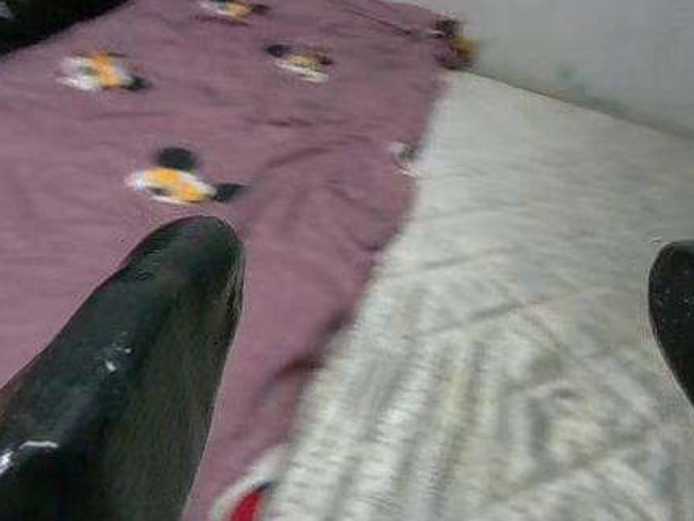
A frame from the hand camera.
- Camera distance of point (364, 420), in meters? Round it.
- 0.58 m.
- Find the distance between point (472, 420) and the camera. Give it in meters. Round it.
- 0.60 m.
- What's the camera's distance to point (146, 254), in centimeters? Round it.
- 9 cm.
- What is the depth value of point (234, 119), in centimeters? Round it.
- 94 cm.
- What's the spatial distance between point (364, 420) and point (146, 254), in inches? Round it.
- 20 in.
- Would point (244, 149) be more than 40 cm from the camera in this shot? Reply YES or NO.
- YES.
